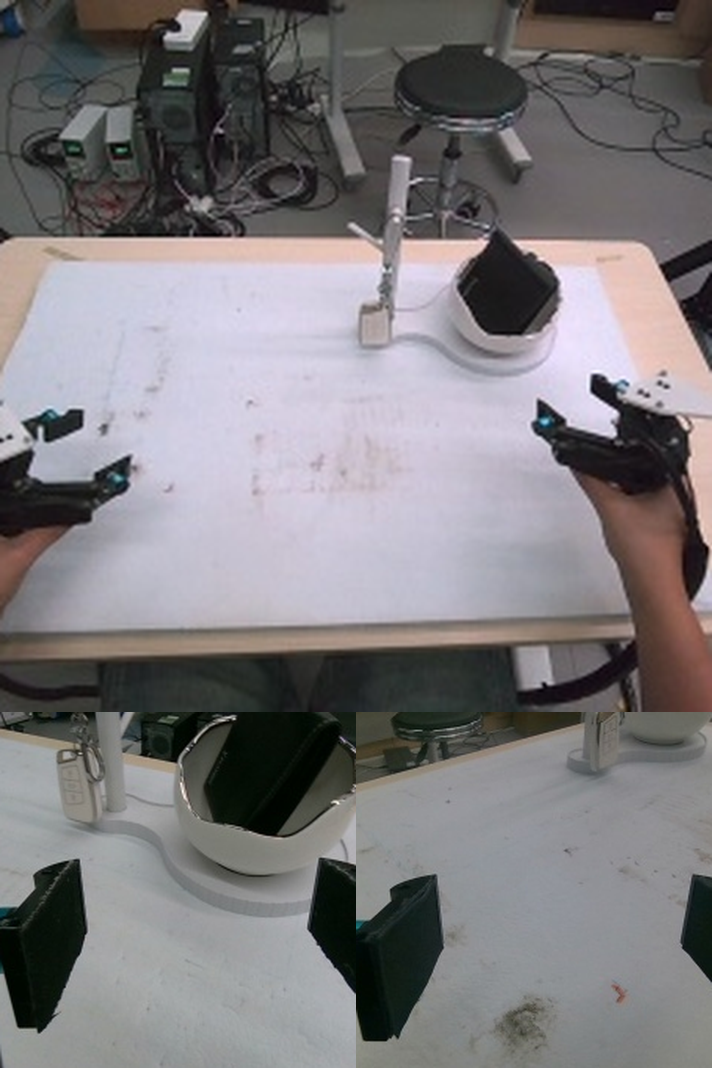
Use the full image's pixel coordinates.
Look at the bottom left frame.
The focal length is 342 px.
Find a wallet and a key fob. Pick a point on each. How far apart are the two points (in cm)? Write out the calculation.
Wallet: pixel (268, 765), depth ≈ 21.8 cm
Key fob: pixel (77, 786), depth ≈ 30.3 cm
Difference in the image plane ≈ 14.7 cm
Depth difference = 30.3 − 21.8 = 8.5 cm
Straight-line distance = √(difference in the image plane² + depth difference²) = √(14.7² + 8.5²) = 17.0 cm
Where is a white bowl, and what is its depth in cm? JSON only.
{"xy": [265, 841], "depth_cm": 22.1}
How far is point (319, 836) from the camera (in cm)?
22.4
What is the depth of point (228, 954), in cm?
23.4
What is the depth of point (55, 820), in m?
0.35
